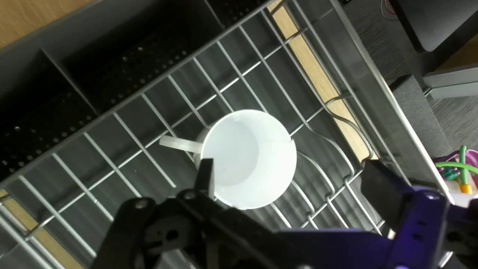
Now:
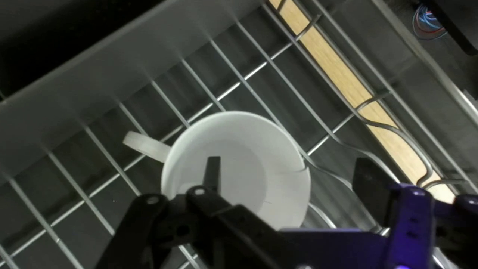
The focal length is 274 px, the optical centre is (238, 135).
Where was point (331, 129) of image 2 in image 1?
[305, 119]
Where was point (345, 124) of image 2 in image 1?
[317, 115]
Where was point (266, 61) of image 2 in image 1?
[260, 60]
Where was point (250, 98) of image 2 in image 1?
[245, 90]
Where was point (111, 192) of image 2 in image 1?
[135, 164]
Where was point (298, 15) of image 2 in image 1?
[288, 22]
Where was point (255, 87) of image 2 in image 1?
[249, 81]
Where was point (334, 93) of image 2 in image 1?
[310, 89]
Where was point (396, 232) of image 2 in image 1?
on the gripper
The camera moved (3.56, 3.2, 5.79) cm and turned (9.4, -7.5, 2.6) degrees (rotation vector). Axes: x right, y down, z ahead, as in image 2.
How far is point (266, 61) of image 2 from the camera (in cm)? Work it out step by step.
Match in image 1: (260, 60)
Lens distortion: small
Without the rotation = (260, 60) rotated by (-9.4, 7.5, -2.6) degrees = (293, 104)
Parallax in y = 104 - 61 = 43 px
Pixels from centre = 104 - 135 = -31 px
Depth = (focal length * move down - pixels from centre * move ahead) / parallax = (274 * 3.2 - (-31) * 5.79) / 43 = (876.8 - (-179.49)) / 43 = 1056.29 / 43 = 24.6 cm
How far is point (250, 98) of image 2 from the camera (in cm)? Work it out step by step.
Match in image 1: (245, 90)
Lens distortion: small
Without the rotation = (245, 90) rotated by (-9.4, 7.5, -2.6) degrees = (280, 134)
Parallax in y = 134 - 98 = 36 px
Pixels from centre = 134 - 135 = -1 px
Depth = (focal length * move down - pixels from centre * move ahead) / parallax = (274 * 3.2 - (-1) * 5.79) / 36 = (876.8 - (-5.79)) / 36 = 882.59 / 36 = 24.5 cm
